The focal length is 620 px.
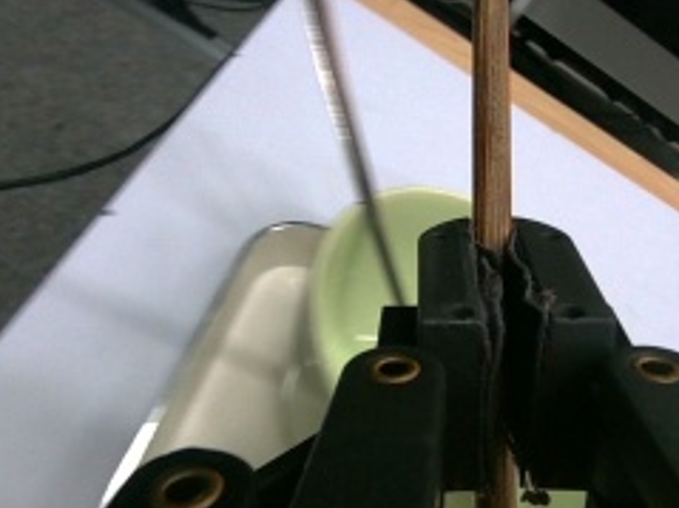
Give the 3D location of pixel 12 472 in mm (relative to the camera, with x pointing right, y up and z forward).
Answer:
(-81, -55, 169)

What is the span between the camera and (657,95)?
1625mm

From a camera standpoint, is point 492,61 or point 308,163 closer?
point 492,61

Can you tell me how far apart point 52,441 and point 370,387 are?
139 millimetres

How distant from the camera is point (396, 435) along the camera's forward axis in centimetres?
6.1

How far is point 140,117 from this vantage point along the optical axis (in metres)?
1.13

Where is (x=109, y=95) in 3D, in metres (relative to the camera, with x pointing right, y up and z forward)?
(-0.388, 0.274, 1.127)

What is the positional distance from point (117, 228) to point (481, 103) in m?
0.16

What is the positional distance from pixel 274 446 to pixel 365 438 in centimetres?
14.5

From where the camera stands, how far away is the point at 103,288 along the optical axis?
0.21m

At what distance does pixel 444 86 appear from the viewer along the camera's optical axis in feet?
1.28

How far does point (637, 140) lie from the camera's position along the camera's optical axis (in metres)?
1.97

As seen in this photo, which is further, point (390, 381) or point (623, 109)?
point (623, 109)

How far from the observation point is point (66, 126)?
1.05 m

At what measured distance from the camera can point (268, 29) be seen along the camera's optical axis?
0.34 metres

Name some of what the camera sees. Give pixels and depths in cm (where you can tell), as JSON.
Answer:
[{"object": "brown wooden chopstick", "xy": [490, 95], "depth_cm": 10.4}, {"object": "bowl", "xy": [441, 211]}]

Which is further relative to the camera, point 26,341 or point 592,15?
point 592,15

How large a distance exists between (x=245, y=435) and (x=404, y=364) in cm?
13.5
